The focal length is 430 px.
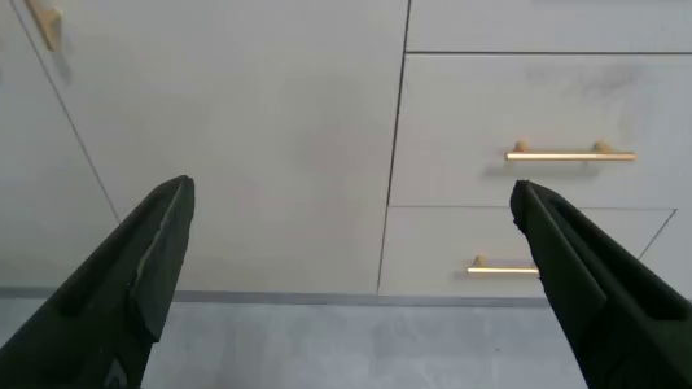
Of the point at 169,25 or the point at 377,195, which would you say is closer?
the point at 169,25

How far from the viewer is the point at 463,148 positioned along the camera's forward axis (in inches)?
23.39

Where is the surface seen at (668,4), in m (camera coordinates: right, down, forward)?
(0.329, -0.194, 0.453)

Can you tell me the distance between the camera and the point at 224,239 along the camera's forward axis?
731 mm

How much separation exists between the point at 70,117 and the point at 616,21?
64.3cm

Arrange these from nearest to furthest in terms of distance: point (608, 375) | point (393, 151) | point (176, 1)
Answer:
point (608, 375), point (176, 1), point (393, 151)

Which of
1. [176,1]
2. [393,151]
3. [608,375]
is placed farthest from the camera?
[393,151]

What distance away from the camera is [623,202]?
0.698 metres

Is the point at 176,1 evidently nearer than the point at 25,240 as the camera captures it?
Yes

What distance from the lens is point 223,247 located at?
2.468ft

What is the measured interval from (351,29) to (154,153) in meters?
0.320

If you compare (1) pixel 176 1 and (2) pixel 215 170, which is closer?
(1) pixel 176 1

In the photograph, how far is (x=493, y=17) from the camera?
45.3 cm

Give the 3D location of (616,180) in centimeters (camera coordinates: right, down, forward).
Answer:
(40.9, -2.0, 66.3)

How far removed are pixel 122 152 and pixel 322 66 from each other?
1.000 ft

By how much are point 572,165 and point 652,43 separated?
7.57 inches

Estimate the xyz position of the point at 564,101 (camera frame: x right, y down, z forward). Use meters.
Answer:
(0.269, -0.115, 0.540)

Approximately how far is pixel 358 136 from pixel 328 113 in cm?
5.7

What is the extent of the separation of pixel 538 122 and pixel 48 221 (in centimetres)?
75.2

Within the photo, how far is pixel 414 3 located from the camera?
17.09 inches

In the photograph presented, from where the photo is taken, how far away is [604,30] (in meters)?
0.472

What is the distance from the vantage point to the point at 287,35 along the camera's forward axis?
0.461 m

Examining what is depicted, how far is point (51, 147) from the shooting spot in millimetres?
551
